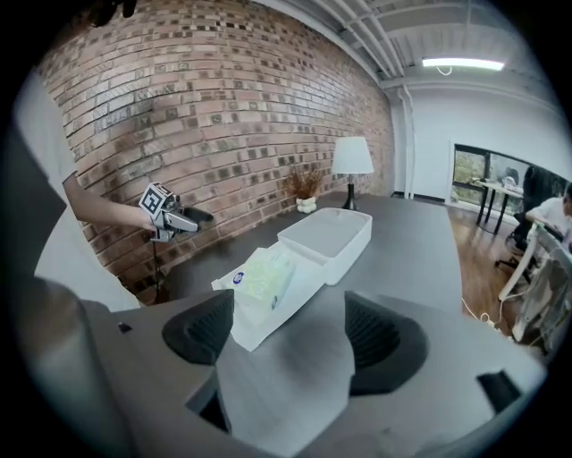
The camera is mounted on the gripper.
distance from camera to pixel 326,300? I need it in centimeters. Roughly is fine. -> 27 cm
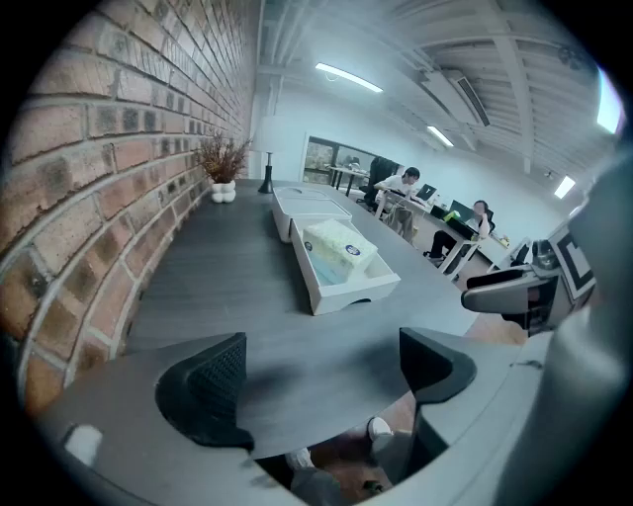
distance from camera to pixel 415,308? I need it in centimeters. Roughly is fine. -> 29 cm
